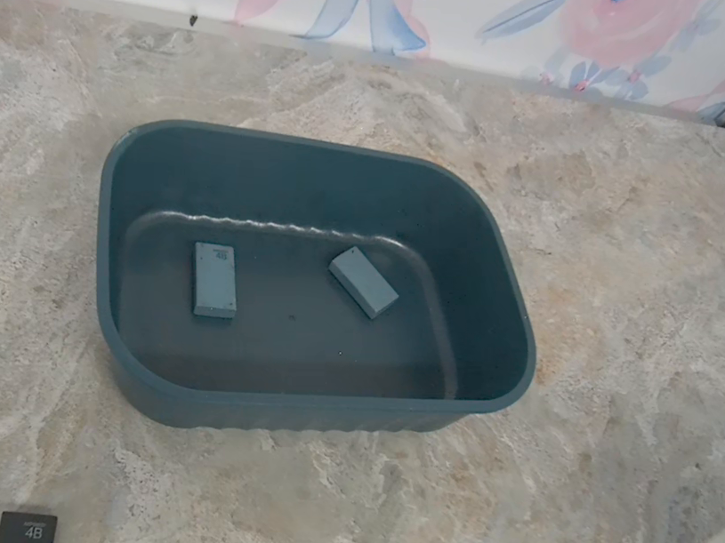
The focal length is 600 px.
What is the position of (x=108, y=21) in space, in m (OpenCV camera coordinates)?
(-0.195, -0.177, 0.449)

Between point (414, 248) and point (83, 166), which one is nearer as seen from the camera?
point (83, 166)

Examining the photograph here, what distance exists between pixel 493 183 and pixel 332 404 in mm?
313

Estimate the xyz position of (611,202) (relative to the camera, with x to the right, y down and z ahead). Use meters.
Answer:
(0.218, -0.054, 0.601)

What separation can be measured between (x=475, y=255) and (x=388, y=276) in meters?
0.059

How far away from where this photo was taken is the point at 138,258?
346 millimetres

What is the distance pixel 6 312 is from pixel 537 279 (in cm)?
38.4

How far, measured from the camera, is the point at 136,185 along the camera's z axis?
33.7cm

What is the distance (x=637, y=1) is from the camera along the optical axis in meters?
0.652

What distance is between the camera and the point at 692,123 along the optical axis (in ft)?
2.456

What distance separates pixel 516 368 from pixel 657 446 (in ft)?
0.551

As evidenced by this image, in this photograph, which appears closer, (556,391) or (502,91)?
(556,391)

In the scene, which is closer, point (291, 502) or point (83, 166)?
point (291, 502)

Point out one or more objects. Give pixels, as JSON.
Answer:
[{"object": "storage box", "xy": [292, 412]}]

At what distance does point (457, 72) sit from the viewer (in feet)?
2.005

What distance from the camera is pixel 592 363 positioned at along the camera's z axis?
0.476 meters

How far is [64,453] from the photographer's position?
0.901ft

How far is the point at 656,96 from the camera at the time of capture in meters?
0.765
